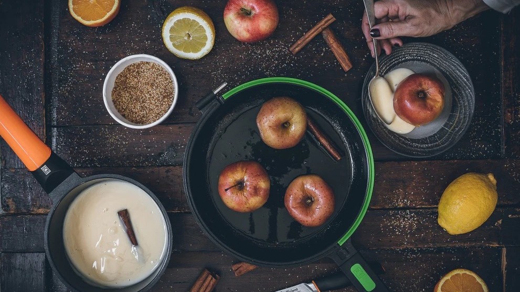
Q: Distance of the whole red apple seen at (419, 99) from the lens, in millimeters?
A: I'd estimate 507 millimeters.
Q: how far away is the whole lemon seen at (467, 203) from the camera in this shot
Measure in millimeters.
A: Roughly 522 millimeters.
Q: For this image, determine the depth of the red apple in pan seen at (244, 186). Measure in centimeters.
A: It's about 52.3 centimeters away.
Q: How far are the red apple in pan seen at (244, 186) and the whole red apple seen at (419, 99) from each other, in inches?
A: That's roughly 10.3 inches.
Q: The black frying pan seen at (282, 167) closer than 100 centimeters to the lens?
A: yes
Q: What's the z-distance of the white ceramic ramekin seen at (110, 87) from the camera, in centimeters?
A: It's roughly 55.6 centimeters from the lens.
